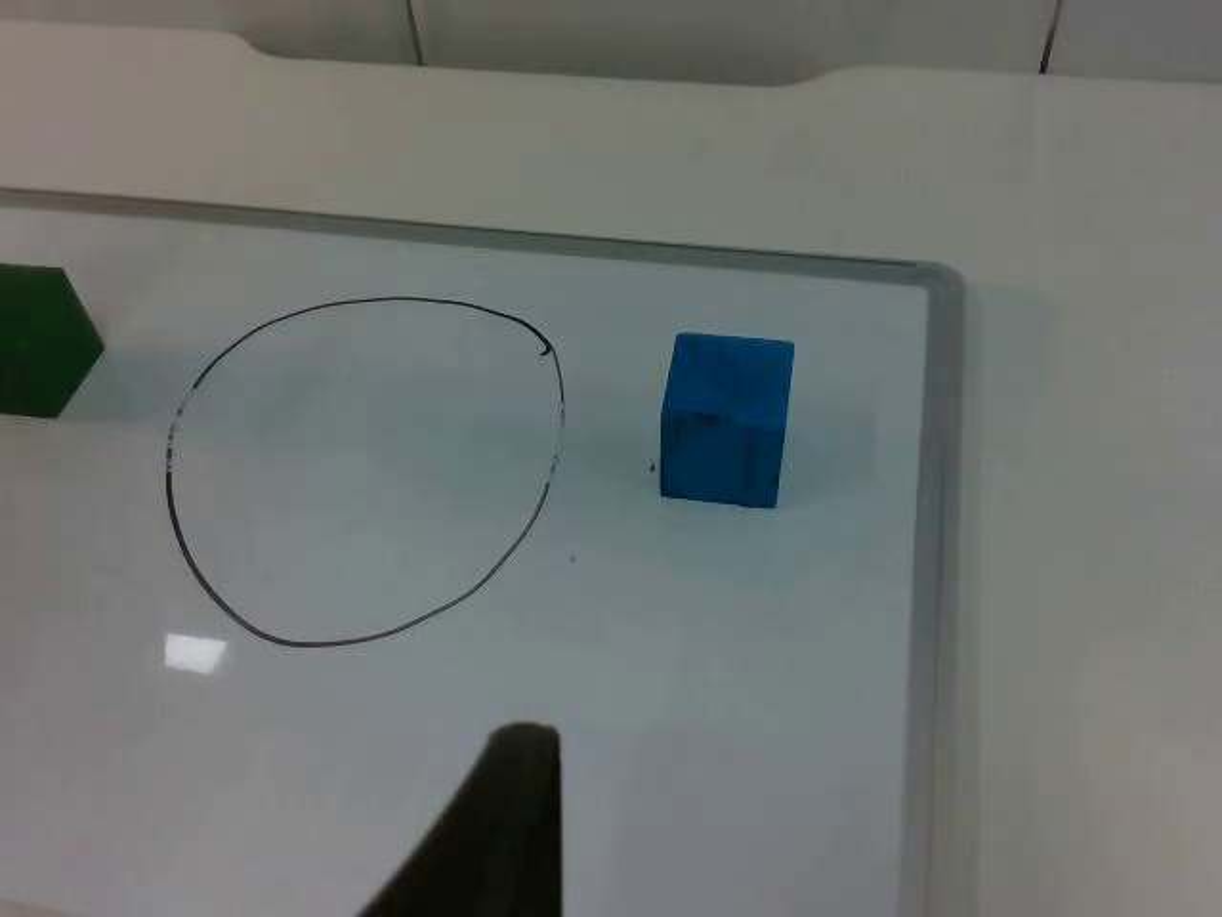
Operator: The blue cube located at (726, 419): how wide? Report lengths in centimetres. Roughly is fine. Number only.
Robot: 5
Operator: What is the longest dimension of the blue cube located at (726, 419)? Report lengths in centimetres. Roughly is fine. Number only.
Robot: 7
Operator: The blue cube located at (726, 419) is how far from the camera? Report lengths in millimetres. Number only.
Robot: 440
